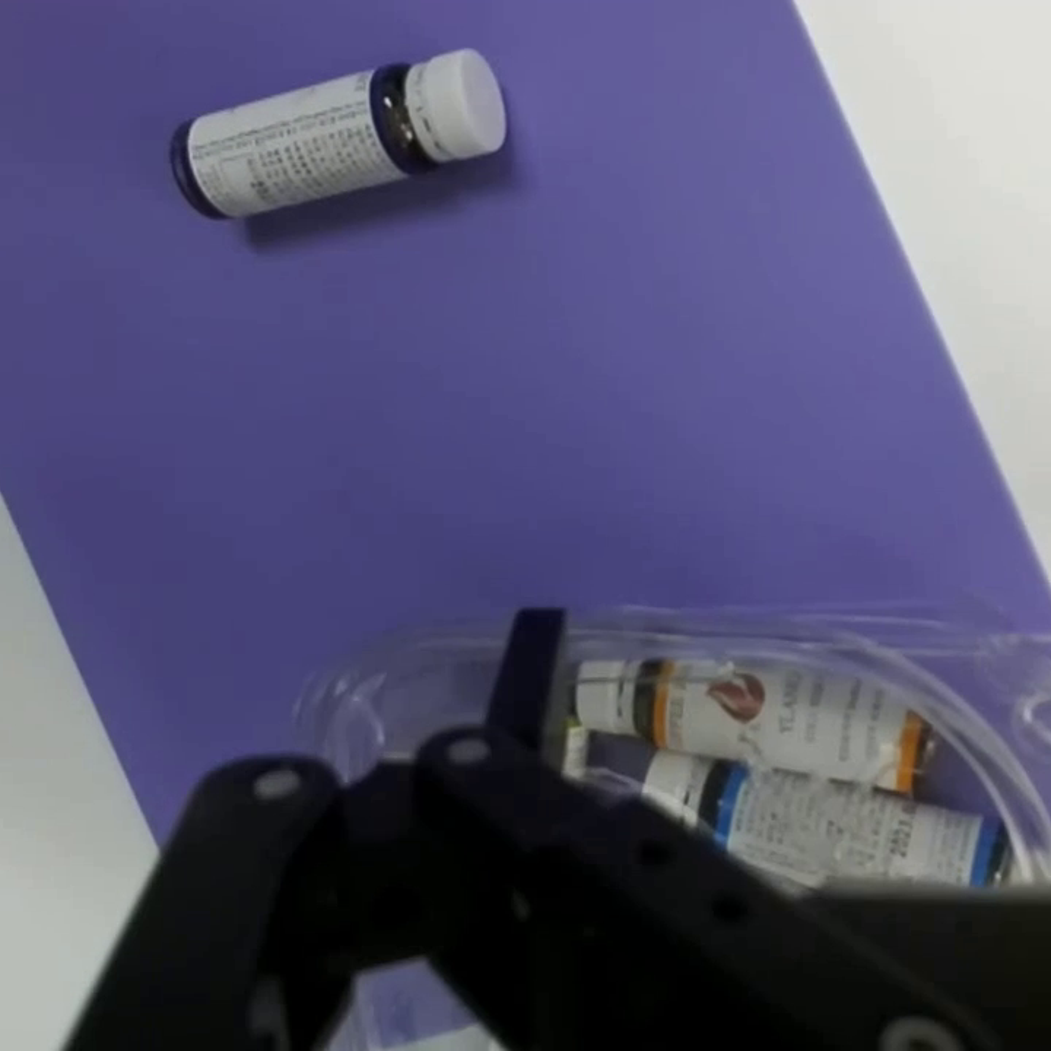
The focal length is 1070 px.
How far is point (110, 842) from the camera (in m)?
0.326
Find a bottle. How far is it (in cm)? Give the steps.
Position in the image: (339, 136)
Edge pixels: (176, 179), (499, 94)
Size in pixels = sqrt((499 - 176)**2 + (179 - 94)**2) = 334 px
Real size ~ 8.1 cm
Distance = focal length * real size / size in pixels = 1070 * 8.1 / 334 = 25.9 cm
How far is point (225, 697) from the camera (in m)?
0.303
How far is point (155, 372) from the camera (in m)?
0.295
